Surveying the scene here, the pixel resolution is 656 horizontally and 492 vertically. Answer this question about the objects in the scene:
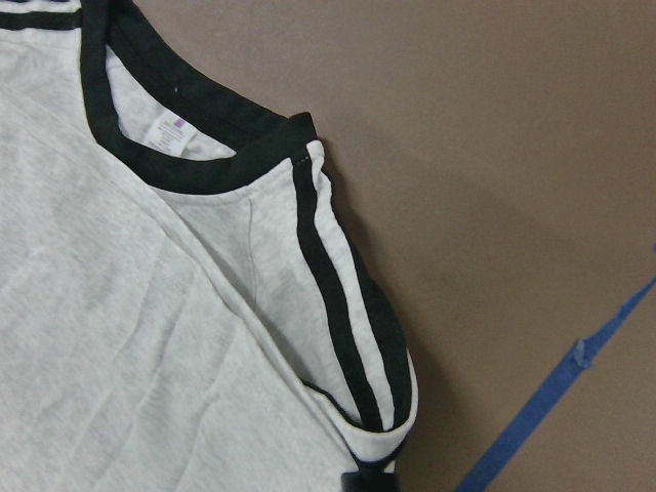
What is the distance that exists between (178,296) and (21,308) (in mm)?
106

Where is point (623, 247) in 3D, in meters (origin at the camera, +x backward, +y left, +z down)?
(-0.221, -0.137, 0.001)

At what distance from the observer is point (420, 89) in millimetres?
250

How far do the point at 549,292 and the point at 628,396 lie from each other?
0.185 feet

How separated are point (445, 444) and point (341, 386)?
0.062m

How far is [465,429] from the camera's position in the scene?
22.9 cm

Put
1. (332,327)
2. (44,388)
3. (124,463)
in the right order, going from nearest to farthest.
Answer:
1. (332,327)
2. (124,463)
3. (44,388)

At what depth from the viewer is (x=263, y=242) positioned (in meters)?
0.249

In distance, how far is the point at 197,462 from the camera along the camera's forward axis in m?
0.233

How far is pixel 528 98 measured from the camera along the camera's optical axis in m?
0.237

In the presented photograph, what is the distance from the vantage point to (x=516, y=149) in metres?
0.236

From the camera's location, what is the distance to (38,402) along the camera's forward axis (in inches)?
10.53

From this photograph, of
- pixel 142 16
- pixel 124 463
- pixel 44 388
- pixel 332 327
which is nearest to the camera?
pixel 332 327

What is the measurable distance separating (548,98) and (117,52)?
0.826 feet

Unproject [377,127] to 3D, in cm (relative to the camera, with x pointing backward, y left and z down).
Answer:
(-25.4, -2.6, -6.3)

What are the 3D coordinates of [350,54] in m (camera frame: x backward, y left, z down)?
(-0.262, -0.011, -0.105)

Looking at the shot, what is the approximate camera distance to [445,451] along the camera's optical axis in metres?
0.230

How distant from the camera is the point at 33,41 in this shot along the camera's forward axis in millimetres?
310

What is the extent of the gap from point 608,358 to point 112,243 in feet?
0.868

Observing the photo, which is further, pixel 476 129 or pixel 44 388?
pixel 44 388

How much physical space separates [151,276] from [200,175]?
0.062m

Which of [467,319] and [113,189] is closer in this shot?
[467,319]

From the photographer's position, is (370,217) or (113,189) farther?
(113,189)
